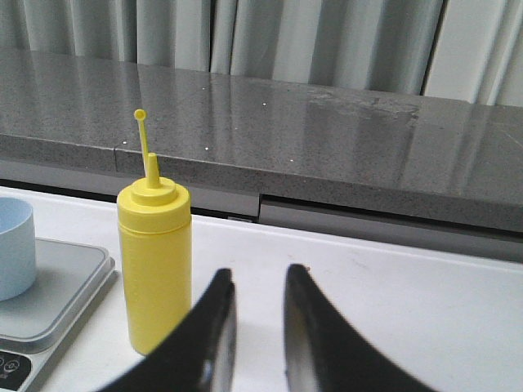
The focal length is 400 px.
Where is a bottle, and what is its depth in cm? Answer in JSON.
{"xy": [155, 203], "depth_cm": 33.1}
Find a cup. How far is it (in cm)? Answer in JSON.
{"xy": [11, 265], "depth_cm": 37.7}
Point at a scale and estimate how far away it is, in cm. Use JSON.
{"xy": [37, 318], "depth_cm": 37.7}
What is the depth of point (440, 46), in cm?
102.8
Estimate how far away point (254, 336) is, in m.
0.43
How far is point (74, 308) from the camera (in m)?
0.40
